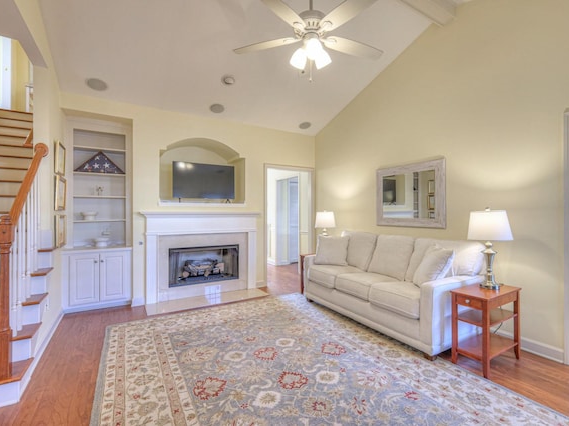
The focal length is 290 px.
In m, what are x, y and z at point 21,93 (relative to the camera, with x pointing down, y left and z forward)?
(-2.24, 4.91, 5.58)

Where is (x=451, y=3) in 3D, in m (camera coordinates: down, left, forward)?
(-2.31, -1.84, 3.17)

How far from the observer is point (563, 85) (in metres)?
2.47

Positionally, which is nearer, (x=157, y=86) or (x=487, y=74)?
(x=487, y=74)

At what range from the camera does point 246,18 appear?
3.15 m

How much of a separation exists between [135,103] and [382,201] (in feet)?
12.3

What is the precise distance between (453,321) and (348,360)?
975 millimetres

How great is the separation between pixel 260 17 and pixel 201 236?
3.09 meters

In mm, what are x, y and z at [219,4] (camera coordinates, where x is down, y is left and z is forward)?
(-2126, 653, 2988)

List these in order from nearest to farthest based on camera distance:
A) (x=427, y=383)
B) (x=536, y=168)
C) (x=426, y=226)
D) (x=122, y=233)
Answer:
(x=427, y=383) → (x=536, y=168) → (x=426, y=226) → (x=122, y=233)

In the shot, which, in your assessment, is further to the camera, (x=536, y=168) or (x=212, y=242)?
(x=212, y=242)

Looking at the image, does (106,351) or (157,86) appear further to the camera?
(157,86)

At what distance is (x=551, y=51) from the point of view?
253cm

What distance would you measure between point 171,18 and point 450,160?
3.43 meters

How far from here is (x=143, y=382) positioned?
226 centimetres

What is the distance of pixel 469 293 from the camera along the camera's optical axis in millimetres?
2434

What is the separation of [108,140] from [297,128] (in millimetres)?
3049

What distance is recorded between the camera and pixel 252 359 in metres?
2.58

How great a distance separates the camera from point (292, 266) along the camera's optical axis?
713 centimetres

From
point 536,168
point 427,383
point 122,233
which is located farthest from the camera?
point 122,233

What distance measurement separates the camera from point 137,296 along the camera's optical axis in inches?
165

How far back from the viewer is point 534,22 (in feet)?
8.61

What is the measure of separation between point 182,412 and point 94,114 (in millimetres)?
3838
